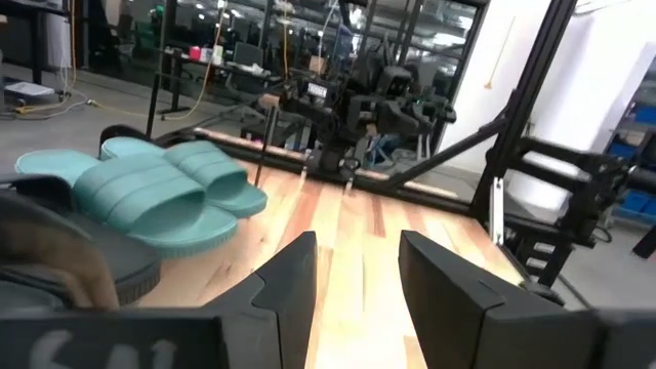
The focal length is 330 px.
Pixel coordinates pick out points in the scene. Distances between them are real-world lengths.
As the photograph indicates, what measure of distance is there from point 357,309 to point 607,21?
5.100 meters

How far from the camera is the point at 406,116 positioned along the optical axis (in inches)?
23.25

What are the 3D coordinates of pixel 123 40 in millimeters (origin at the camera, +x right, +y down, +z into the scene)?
(-2926, -2077, 4633)

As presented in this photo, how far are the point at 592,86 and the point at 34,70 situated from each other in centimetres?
653.9

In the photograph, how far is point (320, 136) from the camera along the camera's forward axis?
743mm

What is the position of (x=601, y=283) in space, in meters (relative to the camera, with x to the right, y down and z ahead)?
(2.263, 0.802, 2.747)

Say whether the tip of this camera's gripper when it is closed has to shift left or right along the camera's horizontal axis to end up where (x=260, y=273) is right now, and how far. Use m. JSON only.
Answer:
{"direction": "left", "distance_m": 0.026}

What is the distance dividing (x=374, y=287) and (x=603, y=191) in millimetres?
635

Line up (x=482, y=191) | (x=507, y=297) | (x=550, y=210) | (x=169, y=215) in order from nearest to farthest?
1. (x=507, y=297)
2. (x=169, y=215)
3. (x=482, y=191)
4. (x=550, y=210)

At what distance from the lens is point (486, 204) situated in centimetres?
76.3

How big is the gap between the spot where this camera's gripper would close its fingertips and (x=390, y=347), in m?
0.275

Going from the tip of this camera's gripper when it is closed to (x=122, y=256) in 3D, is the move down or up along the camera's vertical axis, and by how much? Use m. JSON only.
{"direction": "down", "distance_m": 0.035}

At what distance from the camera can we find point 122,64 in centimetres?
475.2

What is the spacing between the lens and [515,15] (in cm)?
431.1

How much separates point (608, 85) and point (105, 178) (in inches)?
203.70

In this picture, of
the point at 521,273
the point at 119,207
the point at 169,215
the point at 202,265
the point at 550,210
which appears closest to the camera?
the point at 119,207

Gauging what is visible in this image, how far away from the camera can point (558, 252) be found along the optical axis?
30.88 inches

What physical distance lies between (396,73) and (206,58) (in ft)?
13.539

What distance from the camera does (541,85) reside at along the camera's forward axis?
67.7 cm

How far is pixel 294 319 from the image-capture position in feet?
0.221

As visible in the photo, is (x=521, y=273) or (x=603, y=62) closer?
(x=521, y=273)

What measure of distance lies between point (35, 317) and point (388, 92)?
63.6 centimetres

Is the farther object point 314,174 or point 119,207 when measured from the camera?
point 314,174

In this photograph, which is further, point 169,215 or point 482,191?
point 482,191

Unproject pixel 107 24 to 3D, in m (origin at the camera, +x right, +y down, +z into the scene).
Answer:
(-3.103, -2.269, 4.550)

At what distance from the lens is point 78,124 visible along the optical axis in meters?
3.211

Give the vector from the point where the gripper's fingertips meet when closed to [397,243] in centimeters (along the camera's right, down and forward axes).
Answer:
(10.3, 7.6, 45.7)
